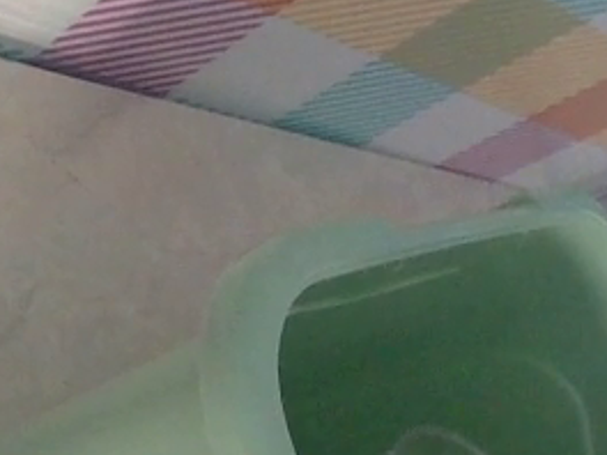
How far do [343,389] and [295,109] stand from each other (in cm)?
19.9

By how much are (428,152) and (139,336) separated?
330mm

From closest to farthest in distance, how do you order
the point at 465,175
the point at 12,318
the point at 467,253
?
the point at 467,253
the point at 12,318
the point at 465,175

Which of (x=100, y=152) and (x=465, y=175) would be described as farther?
(x=465, y=175)

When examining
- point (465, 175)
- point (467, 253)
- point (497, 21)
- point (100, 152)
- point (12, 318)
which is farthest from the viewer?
point (465, 175)

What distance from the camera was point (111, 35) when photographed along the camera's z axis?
0.447 m

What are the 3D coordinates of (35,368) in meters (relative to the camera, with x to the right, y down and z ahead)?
(-0.113, 0.060, 0.374)

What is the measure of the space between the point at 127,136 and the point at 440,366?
0.192 m

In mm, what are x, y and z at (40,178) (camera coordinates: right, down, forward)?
(-123, -23, 411)

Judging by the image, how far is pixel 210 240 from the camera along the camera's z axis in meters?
0.485

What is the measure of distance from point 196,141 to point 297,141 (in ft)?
0.314

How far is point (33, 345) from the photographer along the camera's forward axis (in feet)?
1.237

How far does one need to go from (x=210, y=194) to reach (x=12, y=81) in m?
0.130

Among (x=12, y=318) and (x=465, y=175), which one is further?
(x=465, y=175)

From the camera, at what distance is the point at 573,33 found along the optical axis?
0.557m

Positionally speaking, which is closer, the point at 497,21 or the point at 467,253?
the point at 467,253

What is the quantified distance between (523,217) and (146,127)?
0.231 meters

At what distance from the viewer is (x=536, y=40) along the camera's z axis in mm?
556

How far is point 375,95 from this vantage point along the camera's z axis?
1.901ft

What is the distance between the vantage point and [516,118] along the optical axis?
0.661 metres

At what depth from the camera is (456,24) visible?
517 mm

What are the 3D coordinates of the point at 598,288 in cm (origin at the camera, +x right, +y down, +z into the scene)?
(11.5, 2.4, 37.8)

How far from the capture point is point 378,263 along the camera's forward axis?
0.243 m
